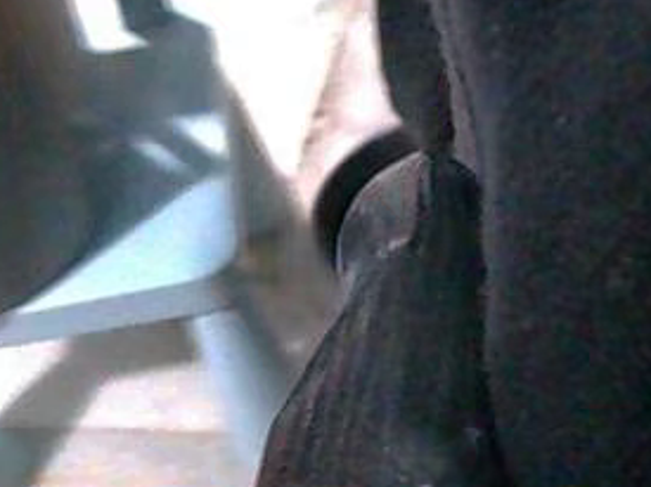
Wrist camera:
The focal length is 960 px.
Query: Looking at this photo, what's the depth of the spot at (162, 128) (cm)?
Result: The camera is 72.2cm from the spot at (162, 128).
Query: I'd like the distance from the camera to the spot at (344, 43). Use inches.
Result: It's about 44.0in away.
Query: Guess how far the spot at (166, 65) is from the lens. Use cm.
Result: Looks like 76.5cm.
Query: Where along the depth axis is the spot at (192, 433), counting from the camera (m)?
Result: Looks like 0.887m.
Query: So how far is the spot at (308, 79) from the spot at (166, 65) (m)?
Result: ~0.348m
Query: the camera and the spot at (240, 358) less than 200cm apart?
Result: Yes
